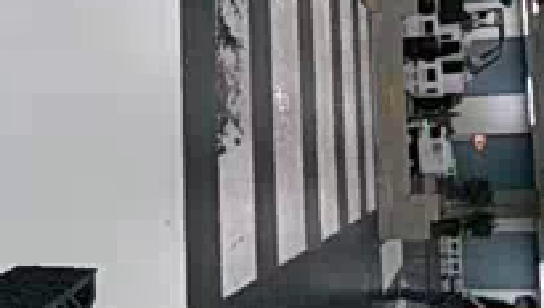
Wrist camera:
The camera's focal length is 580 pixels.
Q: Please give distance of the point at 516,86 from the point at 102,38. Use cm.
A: About 1352.0cm.
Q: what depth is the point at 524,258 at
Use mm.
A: About 13343mm.
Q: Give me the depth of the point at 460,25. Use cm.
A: About 988.1cm.
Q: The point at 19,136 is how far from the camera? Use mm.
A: About 420mm.
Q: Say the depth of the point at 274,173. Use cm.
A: About 323.1cm.
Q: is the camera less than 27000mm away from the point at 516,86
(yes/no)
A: Yes.
